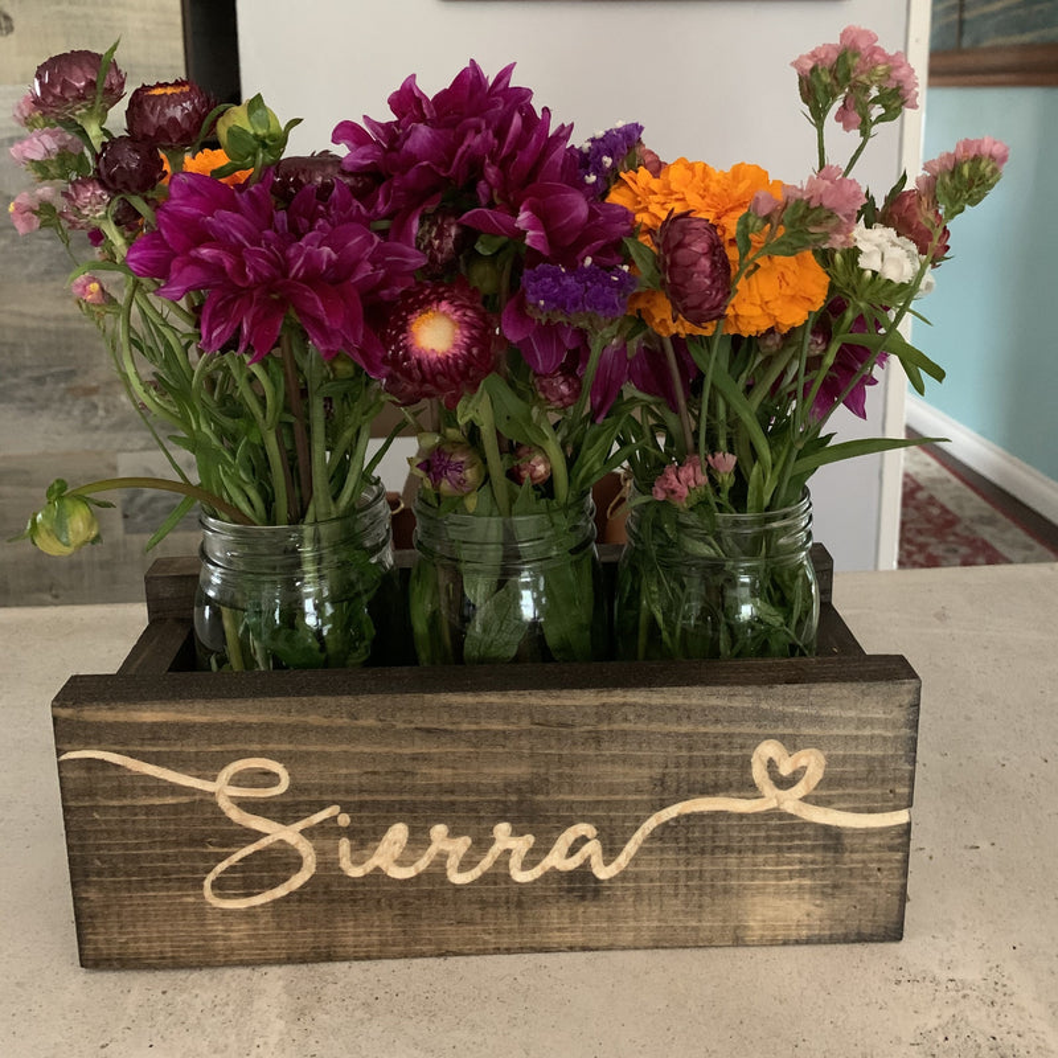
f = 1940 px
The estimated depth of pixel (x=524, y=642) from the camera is 72 cm.
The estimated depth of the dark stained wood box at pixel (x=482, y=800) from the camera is 71 cm.
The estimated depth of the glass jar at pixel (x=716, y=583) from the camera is 72 cm.
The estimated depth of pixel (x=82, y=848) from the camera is 70 cm.
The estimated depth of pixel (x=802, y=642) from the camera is 74 cm.
